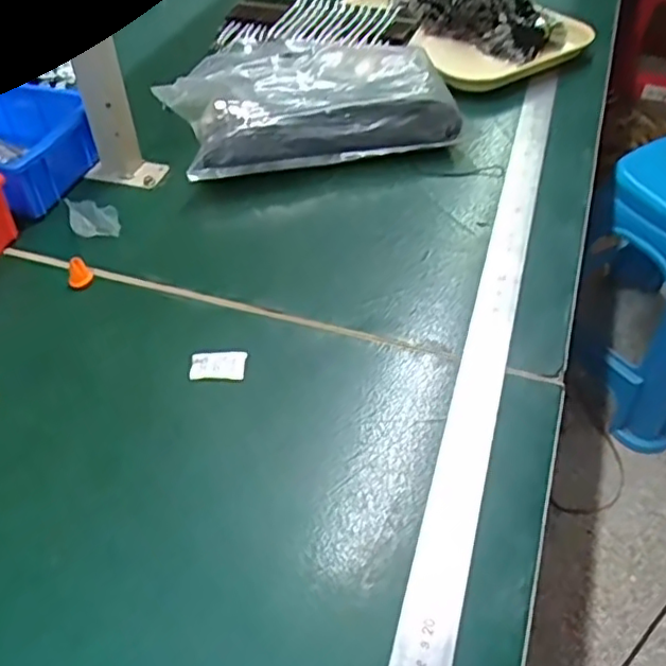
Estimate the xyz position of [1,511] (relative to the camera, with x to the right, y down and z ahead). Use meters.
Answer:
(-0.212, 0.114, 0.432)

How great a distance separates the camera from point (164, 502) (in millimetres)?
433

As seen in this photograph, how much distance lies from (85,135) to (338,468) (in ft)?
1.388

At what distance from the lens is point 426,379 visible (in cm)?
48.4

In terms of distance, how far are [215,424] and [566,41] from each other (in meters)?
0.660

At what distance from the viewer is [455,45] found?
856 millimetres

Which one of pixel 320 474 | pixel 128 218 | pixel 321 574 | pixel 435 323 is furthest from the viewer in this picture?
pixel 128 218

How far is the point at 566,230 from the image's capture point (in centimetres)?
60.5

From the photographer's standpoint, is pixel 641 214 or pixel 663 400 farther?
pixel 663 400

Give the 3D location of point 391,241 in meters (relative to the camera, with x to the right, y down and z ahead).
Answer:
(0.052, -0.081, 0.597)

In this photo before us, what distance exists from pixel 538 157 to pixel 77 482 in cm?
51.1

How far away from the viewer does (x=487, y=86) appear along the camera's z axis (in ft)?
2.540

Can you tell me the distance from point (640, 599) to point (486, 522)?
87.1cm

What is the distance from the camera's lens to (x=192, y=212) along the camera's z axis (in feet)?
2.089

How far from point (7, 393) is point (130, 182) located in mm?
261

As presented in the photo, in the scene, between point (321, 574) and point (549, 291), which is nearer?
point (321, 574)

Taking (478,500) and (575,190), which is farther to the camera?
(575,190)

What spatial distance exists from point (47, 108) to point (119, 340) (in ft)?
1.036

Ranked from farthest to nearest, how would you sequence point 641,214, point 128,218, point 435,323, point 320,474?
1. point 641,214
2. point 128,218
3. point 435,323
4. point 320,474

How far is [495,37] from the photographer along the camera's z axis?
811 millimetres

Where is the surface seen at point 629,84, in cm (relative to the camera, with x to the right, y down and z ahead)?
(75.0, -62.9, 170.9)

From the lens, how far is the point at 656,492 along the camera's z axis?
4.101 feet

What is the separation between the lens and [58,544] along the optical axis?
41.7 cm
